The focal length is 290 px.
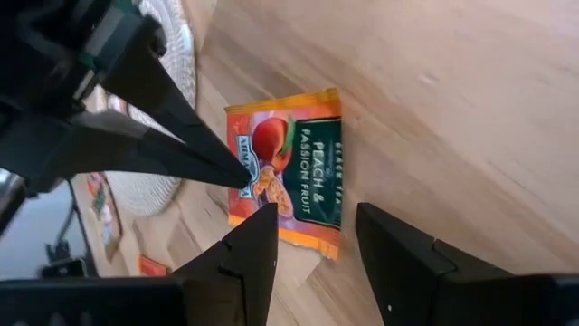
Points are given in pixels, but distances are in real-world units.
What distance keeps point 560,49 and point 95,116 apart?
5.89 inches

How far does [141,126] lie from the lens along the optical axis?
134 mm

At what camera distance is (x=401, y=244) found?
0.07m

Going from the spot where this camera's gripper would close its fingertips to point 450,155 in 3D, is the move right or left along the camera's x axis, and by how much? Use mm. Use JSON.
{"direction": "right", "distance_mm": 33}

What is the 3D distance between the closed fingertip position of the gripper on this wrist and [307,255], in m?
0.02

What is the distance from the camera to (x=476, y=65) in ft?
0.25

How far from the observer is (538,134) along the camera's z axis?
69mm

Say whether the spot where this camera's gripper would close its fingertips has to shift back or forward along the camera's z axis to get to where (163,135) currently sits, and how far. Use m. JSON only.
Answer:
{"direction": "forward", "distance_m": 0.026}

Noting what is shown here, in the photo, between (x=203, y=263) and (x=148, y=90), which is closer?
(x=203, y=263)

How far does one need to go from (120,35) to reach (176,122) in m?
0.04

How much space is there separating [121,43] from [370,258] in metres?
0.12

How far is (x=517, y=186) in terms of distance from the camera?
0.07m

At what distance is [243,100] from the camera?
14.0 cm

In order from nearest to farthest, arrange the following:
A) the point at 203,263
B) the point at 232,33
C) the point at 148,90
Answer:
the point at 203,263
the point at 148,90
the point at 232,33

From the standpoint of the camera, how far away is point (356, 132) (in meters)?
0.10

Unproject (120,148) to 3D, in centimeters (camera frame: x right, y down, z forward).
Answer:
(-7.4, -0.6, 12.2)

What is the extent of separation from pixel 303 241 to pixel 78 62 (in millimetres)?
110

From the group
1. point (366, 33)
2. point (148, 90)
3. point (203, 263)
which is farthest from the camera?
point (148, 90)

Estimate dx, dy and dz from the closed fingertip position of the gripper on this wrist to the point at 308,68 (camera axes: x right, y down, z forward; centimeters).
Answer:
(-0.6, -5.5, 0.5)

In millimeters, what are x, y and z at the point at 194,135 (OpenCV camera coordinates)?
(-48, -13, 138)

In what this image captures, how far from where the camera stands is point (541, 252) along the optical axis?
6.9cm

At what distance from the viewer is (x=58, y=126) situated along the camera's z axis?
103 mm

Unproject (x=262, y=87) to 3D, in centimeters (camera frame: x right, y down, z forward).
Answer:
(-1.5, -3.4, 13.1)

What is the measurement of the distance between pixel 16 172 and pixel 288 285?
0.11 m

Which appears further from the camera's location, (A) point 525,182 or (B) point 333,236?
(B) point 333,236

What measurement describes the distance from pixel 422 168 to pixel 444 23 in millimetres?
42

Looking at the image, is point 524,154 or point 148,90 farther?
point 148,90
